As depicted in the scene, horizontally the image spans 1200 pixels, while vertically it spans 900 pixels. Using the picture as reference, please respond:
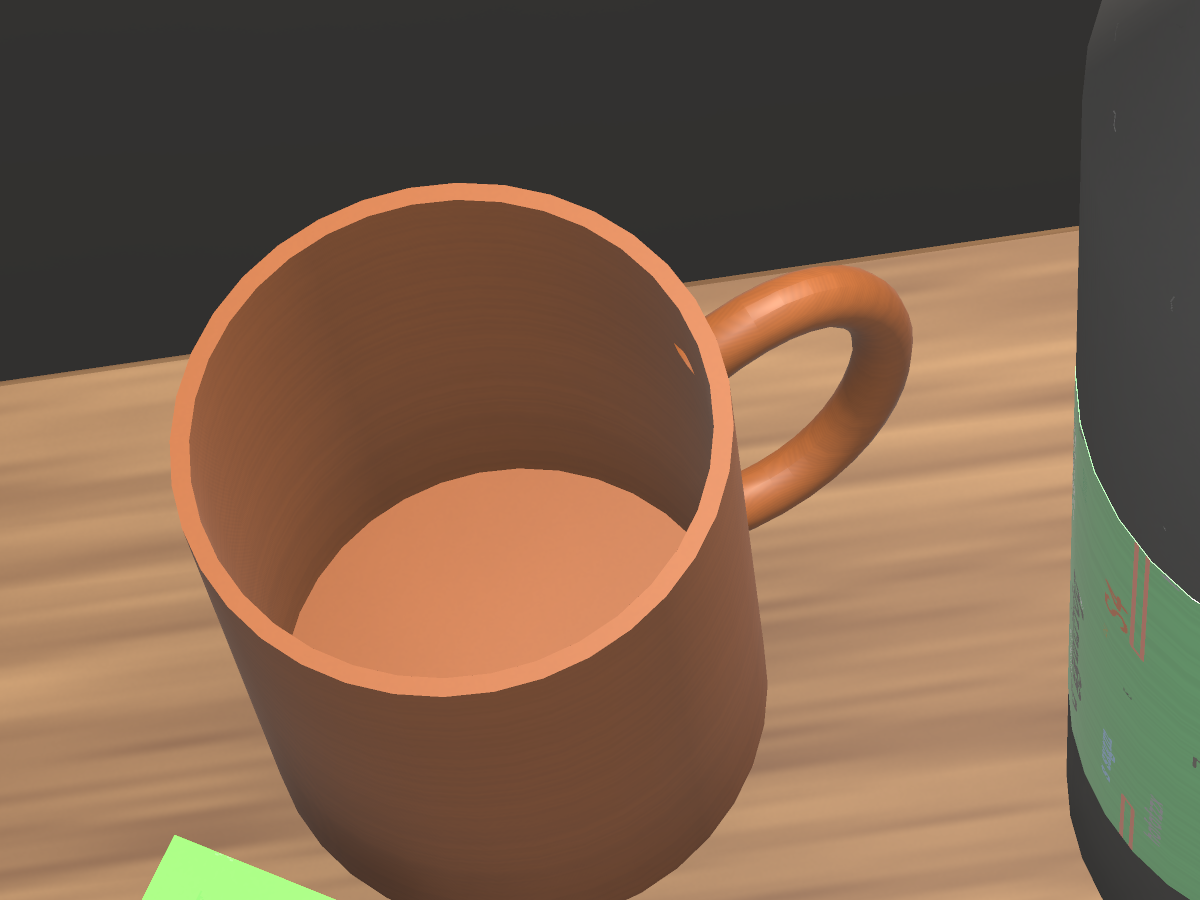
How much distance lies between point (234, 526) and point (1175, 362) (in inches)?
8.64

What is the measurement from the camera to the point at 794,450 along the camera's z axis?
78.5cm

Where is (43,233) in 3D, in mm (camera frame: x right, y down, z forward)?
(-146, -57, 1229)

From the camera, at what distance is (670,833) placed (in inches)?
30.40

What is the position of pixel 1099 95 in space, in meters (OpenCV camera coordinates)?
(0.061, -0.043, 0.574)

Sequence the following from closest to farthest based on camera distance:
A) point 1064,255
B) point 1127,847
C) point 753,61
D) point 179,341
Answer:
point 1127,847
point 1064,255
point 753,61
point 179,341

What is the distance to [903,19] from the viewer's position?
1182 mm

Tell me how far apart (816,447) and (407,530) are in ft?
0.254

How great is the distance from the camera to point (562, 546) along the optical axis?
2.657ft

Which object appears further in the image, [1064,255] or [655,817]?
[1064,255]

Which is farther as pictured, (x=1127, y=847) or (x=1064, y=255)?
(x=1064, y=255)

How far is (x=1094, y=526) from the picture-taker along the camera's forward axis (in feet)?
2.156

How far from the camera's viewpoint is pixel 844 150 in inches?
48.82

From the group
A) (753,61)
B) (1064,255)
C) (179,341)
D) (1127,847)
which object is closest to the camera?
(1127,847)

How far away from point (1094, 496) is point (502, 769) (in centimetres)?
11.8

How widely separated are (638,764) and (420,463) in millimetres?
91

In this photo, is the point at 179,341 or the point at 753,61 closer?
the point at 753,61

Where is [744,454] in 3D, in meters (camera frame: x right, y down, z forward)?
(0.025, 0.001, 0.819)

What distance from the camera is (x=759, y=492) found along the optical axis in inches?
30.86

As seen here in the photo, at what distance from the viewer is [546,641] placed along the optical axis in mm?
803

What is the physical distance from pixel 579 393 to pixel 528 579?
4.1 centimetres

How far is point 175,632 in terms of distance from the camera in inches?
32.03

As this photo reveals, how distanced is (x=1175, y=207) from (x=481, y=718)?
17.9 centimetres
